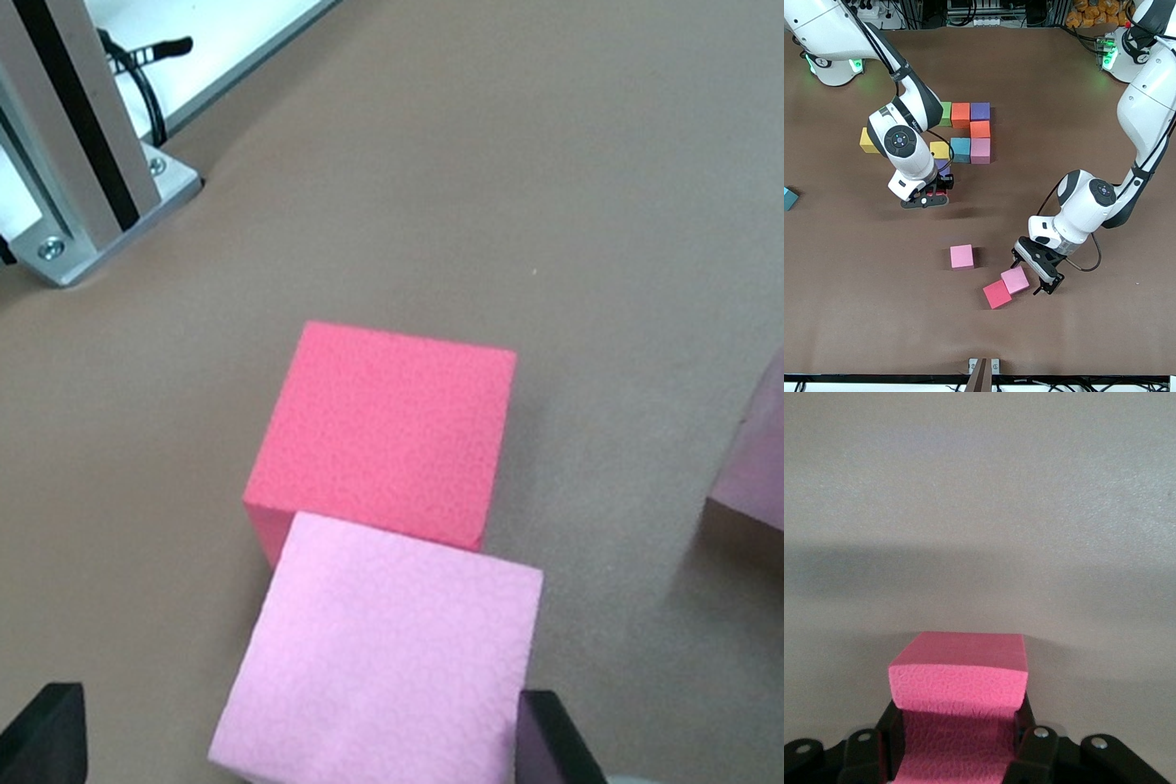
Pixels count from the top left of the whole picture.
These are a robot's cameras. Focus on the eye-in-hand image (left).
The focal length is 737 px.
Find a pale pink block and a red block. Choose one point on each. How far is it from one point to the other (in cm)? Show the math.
Pale pink block: pixel (381, 707), depth ~ 15.6 cm
Red block: pixel (393, 430), depth ~ 19.2 cm
Offset across the image ~ 6.0 cm
Depth offset = 19.2 - 15.6 = 3.6 cm
Total distance = sqrt(offset across the image**2 + depth offset**2) = sqrt(6.0**2 + 3.6**2) = 7.0 cm
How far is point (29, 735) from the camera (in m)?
0.128
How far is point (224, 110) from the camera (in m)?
0.357
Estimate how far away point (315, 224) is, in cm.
31.3
